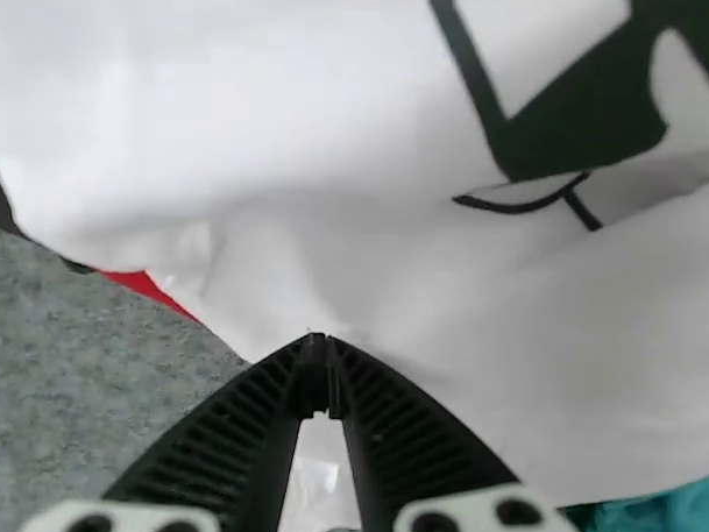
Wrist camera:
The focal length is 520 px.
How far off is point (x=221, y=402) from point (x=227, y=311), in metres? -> 0.062 m
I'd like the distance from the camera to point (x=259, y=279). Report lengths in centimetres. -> 15.8 cm
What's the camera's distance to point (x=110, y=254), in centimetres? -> 15.7 cm
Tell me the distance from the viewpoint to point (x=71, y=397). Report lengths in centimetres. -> 18.6 cm
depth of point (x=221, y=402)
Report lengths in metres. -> 0.104 m
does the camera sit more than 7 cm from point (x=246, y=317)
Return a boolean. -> true
